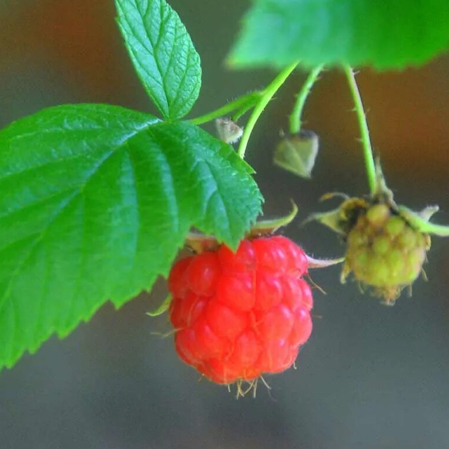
**Judging by the image, how wide do you think the unripe green raspberry at (384, 251) is in inches? Leave out the unit.**
0.4

**will need to grip the ripe red raspberry at (241, 308), how wide is it
(in inches) Leave out the unit.**
0.7

**Find the depth of the unripe green raspberry at (384, 251). (in inches) Leave out the unit.**
7.0

**Please estimate how far the ripe red raspberry at (241, 308) lies from the unripe green raspberry at (384, 251). (in inches) Leave out the unit.**
0.8

**distance from camera to the green stem at (364, 131) in inches? Leave out the unit.**
6.7

